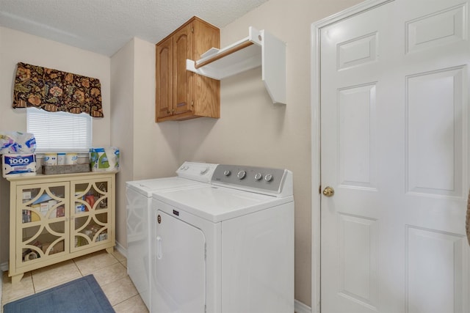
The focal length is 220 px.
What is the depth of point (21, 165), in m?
2.03
